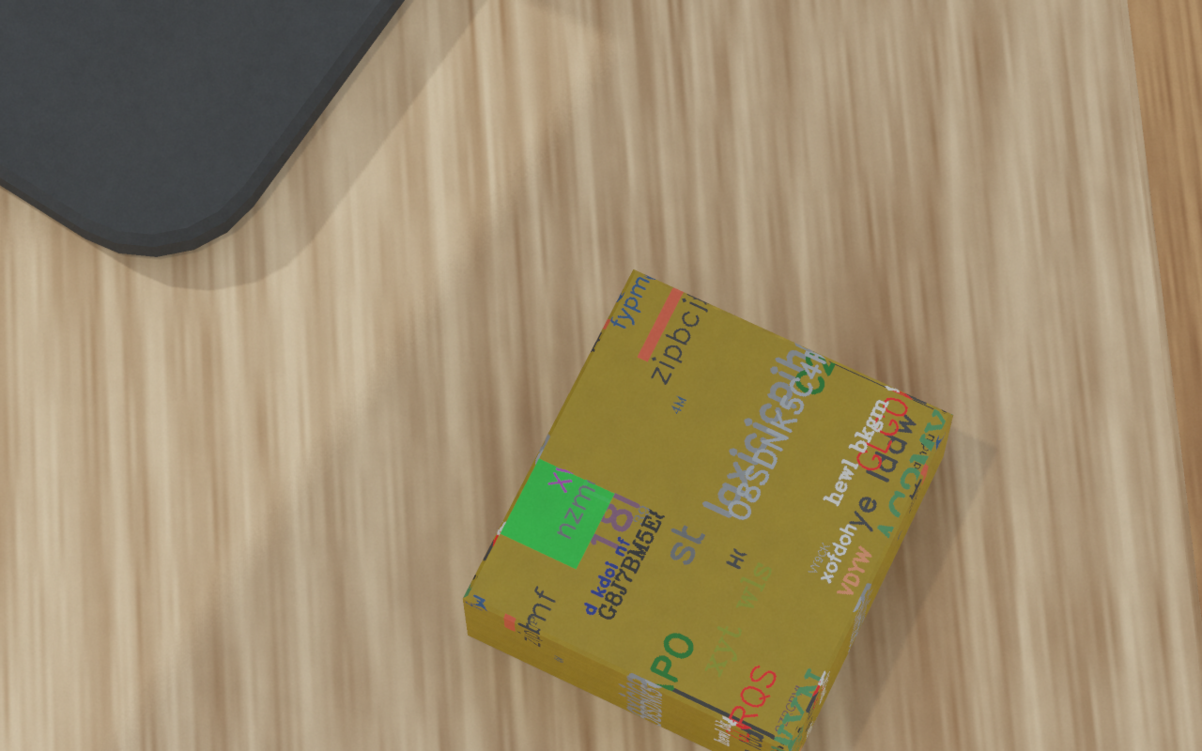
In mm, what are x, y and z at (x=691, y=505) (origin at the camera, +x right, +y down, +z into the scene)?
(18, 26, 807)

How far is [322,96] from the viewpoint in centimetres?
85.9

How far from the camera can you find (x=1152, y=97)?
5.051 ft

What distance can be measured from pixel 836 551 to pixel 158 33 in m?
0.185

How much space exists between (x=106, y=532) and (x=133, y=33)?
4.23 inches

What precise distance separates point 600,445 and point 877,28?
12.2 cm

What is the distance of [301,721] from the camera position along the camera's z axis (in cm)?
82.3

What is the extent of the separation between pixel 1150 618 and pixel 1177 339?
27.13 inches

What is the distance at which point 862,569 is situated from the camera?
803 mm

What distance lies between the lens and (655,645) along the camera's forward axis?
2.619 ft

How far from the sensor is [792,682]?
796mm

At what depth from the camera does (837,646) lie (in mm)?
798

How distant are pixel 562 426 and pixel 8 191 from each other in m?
0.135

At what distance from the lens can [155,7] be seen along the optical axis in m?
0.864

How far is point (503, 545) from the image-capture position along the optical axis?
0.805 meters

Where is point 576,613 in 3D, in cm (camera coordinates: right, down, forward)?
(-0.5, 4.7, 80.0)

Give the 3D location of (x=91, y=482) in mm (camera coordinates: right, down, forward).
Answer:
(-105, 22, 840)

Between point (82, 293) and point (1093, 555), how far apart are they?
217mm
